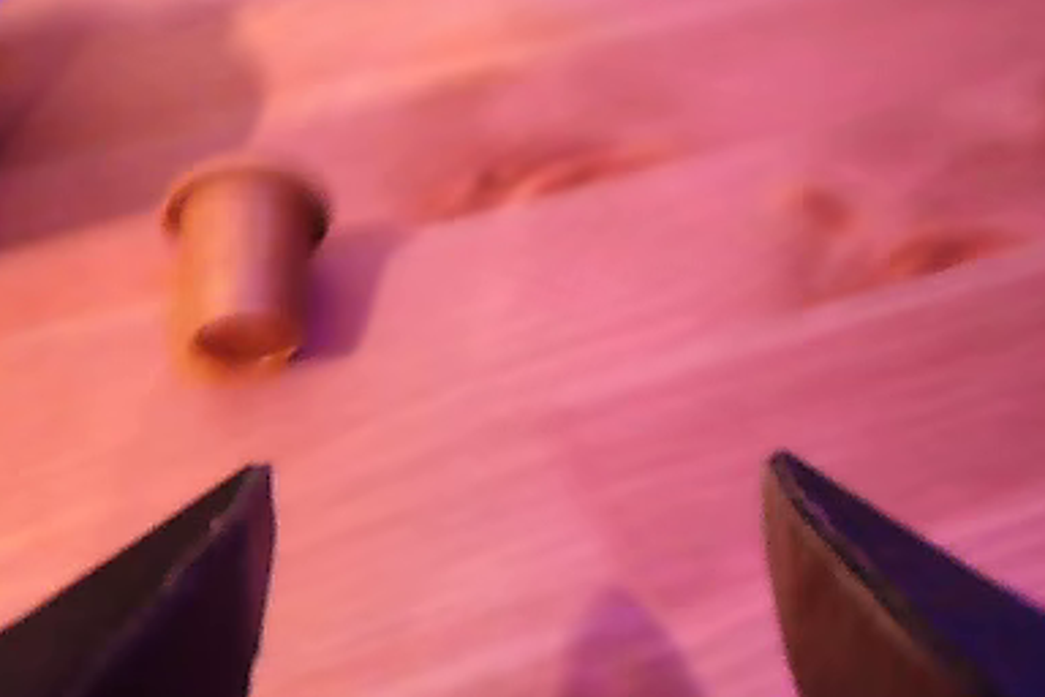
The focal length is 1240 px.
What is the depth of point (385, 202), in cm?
24.8
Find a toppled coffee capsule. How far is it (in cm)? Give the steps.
Position in the image: (246, 221)
Edges: (246, 161), (246, 371)
Span in pixels = 371 - 161 = 210 px
Physical span ~ 4.1 cm
Distance from the camera = focal length * physical span / span in pixels = 1240 * 4.1 / 210 = 24.2 cm
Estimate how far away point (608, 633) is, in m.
0.181
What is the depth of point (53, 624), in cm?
9.7
